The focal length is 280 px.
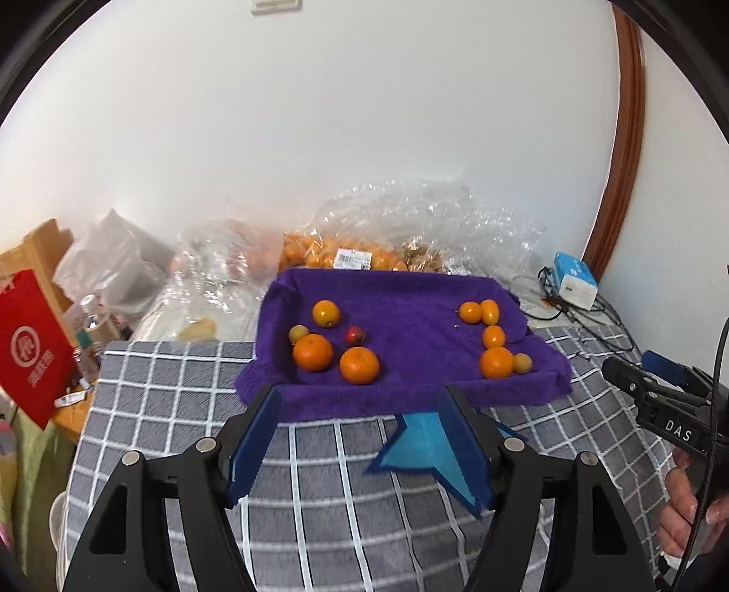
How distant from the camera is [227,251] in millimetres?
367

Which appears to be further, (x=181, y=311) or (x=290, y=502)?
(x=181, y=311)

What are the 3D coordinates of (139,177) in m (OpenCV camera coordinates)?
(-0.456, -0.287, 0.391)

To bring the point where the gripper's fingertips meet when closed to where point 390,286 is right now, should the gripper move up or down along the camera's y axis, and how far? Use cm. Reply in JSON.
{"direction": "up", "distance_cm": 7.8}

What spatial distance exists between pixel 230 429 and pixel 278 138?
48.2 centimetres

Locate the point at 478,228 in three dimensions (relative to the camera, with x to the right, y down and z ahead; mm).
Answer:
(210, -156, 450)

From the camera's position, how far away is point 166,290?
0.310 m

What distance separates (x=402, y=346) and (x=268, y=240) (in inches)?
10.11

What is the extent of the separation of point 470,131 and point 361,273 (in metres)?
0.345

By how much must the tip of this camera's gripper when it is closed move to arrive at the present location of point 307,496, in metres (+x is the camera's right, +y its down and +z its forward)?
(-0.042, 0.111, 0.060)

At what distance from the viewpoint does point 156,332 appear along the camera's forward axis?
0.307 m

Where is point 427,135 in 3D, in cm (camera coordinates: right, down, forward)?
(12.0, -32.1, 41.2)

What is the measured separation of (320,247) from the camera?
44.5 cm

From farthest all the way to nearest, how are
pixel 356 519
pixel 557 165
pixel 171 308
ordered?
pixel 557 165, pixel 171 308, pixel 356 519

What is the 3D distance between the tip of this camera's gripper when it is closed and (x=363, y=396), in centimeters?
11.4

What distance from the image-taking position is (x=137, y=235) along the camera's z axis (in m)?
0.468

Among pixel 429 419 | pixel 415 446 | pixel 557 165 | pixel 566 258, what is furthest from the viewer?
pixel 566 258

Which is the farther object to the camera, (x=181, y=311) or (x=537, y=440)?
(x=181, y=311)

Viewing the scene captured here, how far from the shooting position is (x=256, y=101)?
0.351 m

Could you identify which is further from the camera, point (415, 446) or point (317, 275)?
point (317, 275)

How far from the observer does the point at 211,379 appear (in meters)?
0.265

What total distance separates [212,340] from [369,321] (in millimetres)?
200

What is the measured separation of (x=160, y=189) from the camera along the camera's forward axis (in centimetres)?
41.7

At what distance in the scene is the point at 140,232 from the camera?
1.525 ft

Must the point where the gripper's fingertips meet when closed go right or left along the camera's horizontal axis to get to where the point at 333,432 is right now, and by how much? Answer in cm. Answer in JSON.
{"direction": "left", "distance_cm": 2.4}

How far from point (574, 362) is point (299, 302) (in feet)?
1.340

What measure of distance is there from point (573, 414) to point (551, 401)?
0.039 m
